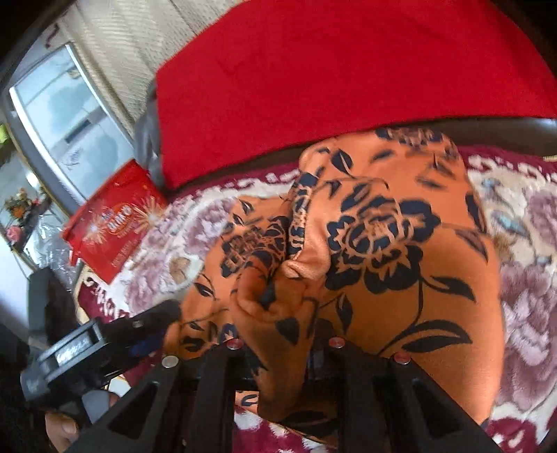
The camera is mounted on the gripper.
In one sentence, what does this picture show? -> A black gripper is pinching an orange fabric item with dark flowers on a floral-covered surface.
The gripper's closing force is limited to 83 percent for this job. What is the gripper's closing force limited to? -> The closing force is limited to 83 percent.
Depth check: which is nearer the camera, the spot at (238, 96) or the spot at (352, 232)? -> the spot at (352, 232)
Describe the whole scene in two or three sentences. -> A black gripper holds part of an orange cloth with a dark floral pattern, which is bunched up on a floral-patterned surface. Behind it is a large red padded or fabric-covered panel, and a shiny red printed package sits to the left. A hand is partly visible at the lower left, near the gripper.
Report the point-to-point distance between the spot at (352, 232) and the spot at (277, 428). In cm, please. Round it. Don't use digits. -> seventeen centimetres
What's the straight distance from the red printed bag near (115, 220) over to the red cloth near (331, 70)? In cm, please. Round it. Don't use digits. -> sixty-six centimetres
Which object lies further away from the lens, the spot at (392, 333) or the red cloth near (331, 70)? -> the red cloth near (331, 70)
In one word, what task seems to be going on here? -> Folding
